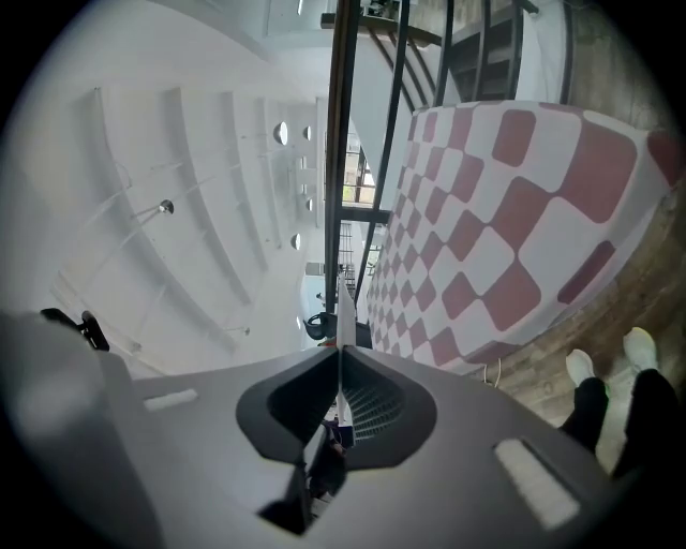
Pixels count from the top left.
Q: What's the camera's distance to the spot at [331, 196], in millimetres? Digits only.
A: 720
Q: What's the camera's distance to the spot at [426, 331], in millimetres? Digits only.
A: 381
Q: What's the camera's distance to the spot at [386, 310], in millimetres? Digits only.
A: 709
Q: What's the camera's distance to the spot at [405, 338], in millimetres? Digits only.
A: 493
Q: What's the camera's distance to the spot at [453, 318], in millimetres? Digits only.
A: 283
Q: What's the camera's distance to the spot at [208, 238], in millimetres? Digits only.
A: 3064
